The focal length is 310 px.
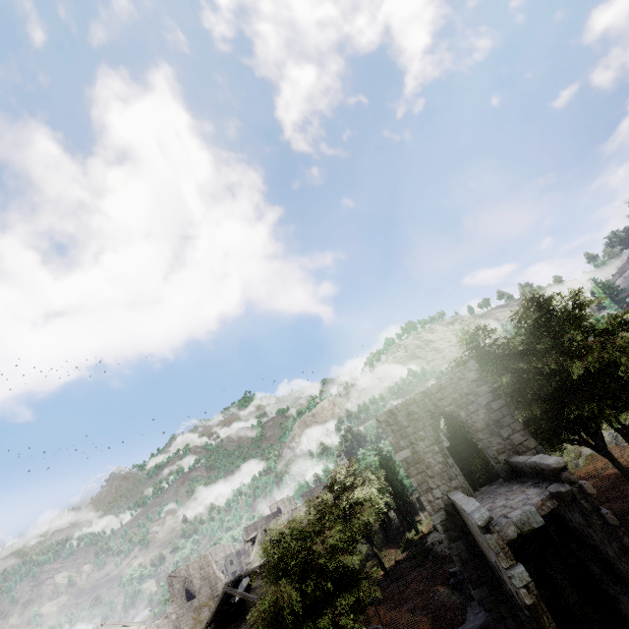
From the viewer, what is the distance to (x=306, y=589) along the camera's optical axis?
506 inches

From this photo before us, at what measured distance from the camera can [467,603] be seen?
1661cm

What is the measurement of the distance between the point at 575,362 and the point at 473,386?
4.42 m

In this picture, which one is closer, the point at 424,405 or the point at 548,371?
the point at 548,371

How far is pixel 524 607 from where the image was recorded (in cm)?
895

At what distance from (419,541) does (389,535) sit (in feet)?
35.3

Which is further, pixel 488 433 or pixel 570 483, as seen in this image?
pixel 488 433

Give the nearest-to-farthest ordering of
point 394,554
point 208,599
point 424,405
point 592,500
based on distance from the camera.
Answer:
point 592,500
point 424,405
point 394,554
point 208,599

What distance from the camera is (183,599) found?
4391cm

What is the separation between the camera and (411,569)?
22.6 meters

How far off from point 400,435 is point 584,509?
753 cm

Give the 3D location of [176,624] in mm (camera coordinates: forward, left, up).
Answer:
(42781, 18784, -42180)

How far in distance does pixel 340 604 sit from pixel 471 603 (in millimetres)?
8186

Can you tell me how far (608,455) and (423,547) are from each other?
50.1 ft

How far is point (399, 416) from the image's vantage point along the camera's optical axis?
1664cm

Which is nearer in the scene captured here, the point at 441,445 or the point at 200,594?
the point at 441,445

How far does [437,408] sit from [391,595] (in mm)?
14442

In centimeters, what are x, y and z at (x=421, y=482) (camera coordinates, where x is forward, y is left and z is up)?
(1521, -516, -810)

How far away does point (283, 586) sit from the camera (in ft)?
41.7

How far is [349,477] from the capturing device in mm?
26062

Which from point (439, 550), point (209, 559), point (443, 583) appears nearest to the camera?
point (443, 583)

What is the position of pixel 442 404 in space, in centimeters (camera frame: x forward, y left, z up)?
(1636, -667, -468)

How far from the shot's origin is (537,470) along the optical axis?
11.8 m
